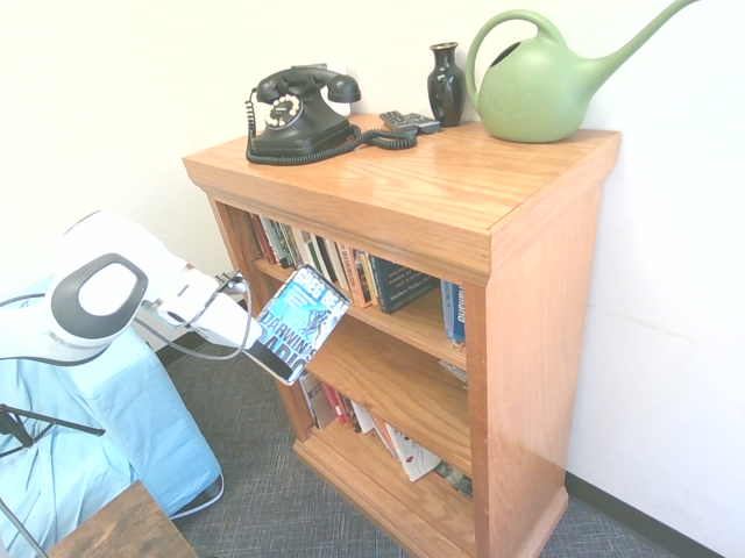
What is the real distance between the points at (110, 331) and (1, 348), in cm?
14.6
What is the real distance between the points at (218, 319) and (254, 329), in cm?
4.8
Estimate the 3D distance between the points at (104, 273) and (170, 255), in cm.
10.1
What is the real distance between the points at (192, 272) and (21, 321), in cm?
21.4
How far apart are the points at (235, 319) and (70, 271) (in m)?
0.196
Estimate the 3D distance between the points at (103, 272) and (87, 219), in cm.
8.2
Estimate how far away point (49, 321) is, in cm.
52.6
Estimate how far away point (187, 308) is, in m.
0.580
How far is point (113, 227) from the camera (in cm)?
58.6
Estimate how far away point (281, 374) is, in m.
0.709
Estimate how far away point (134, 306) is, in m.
0.567
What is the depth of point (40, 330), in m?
0.563
